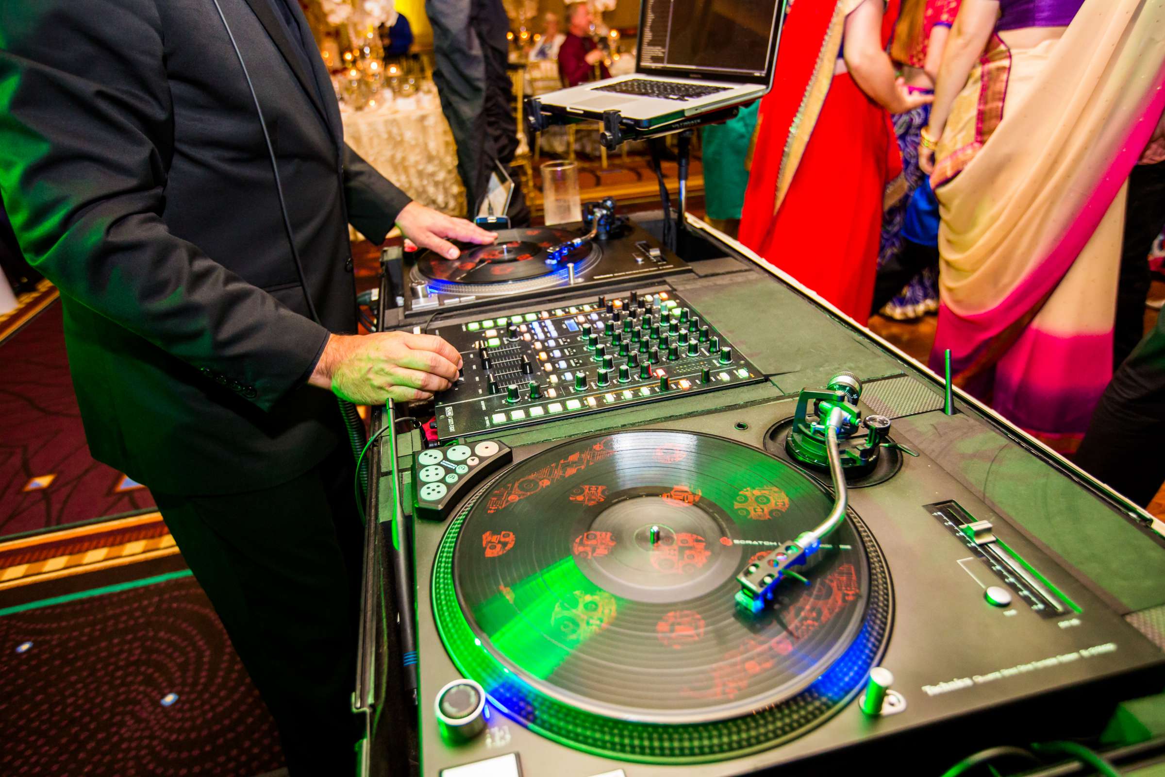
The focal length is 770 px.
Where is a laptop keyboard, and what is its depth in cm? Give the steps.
Location: (662, 89)
Edge pixels: (595, 86), (731, 88)
Size in pixels = sqrt((731 - 595)**2 + (88 - 86)**2) = 136 px
True size ~ 20.7 cm
Depth = focal length * true size / size in pixels = 770 * 20.7 / 136 = 117.2 cm
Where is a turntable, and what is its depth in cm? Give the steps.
Location: (540, 263)
Edge pixels: (410, 284), (676, 256)
Size in pixels = sqrt((676 - 410)**2 + (284 - 256)**2) = 267 px
True size ~ 38.3 cm
Depth = focal length * true size / size in pixels = 770 * 38.3 / 267 = 110.5 cm
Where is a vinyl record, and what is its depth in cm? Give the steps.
Location: (657, 595)
Edge pixels: (437, 571), (884, 623)
Size in pixels = sqrt((884 - 437)**2 + (623 - 571)**2) = 450 px
True size ~ 32.6 cm
Depth = focal length * true size / size in pixels = 770 * 32.6 / 450 = 55.8 cm
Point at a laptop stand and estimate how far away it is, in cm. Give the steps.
Location: (630, 132)
Edge pixels: (525, 109), (689, 155)
Size in pixels = sqrt((689 - 525)**2 + (155 - 109)**2) = 170 px
True size ~ 22.8 cm
Depth = focal length * true size / size in pixels = 770 * 22.8 / 170 = 103.3 cm
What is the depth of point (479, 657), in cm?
54.3
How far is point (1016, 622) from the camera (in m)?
0.557
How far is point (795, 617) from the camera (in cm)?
54.1
